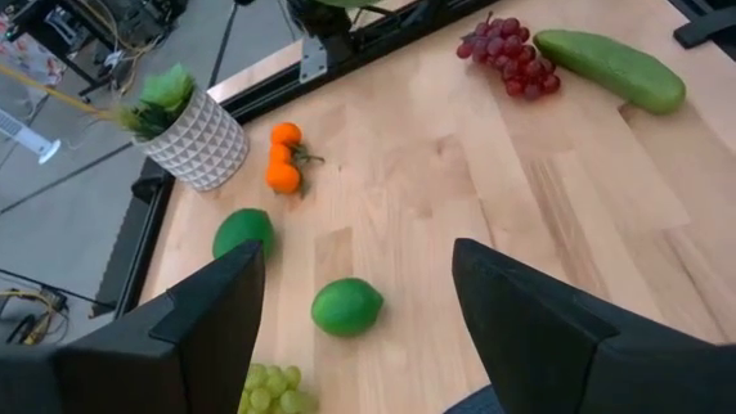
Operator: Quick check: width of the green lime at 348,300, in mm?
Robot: 59 mm
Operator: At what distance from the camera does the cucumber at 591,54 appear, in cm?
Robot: 39.7 cm
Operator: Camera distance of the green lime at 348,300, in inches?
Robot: 14.8 in
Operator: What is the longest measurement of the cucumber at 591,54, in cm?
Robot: 15.3 cm
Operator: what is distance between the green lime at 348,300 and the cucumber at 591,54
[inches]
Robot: 13.0 in
